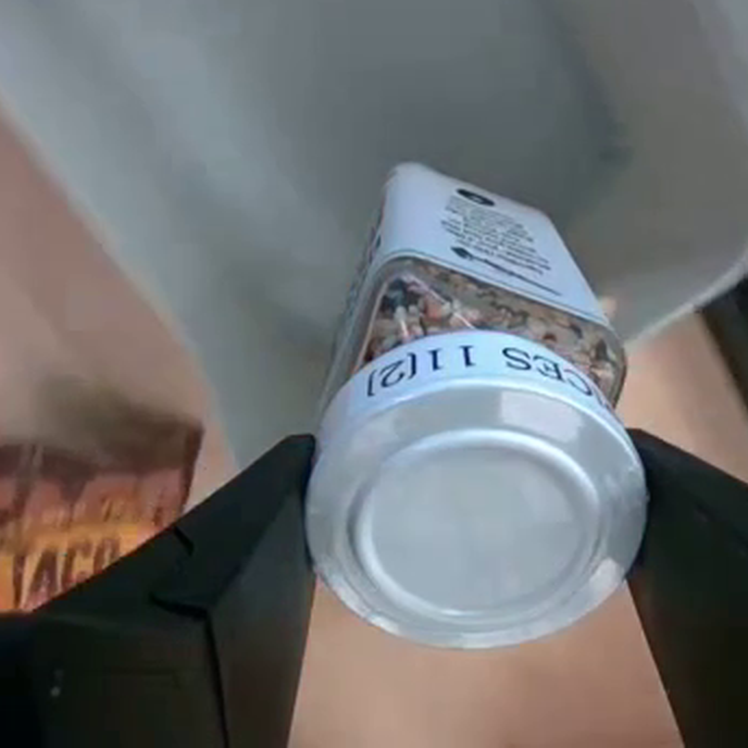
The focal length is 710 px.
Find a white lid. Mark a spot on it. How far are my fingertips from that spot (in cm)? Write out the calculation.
Where the fingertips would meet: at (481, 474), depth ≈ 10.9 cm
White lid: at (475, 509), depth ≈ 9.0 cm
Forward = object depth - fingertip depth = 9.0 - 10.9 = -1.9 cm
Right of the fingertips ≈ -0.3 cm
Down from the fingertips ≈ 0.1 cm
Distance = √(forward² + right² + down²) = √((-1.9)² + (-0.3)² + 0.1²) = 1.9 cm
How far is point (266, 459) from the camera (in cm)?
9.6
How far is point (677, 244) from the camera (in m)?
0.177
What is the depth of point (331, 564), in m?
0.094
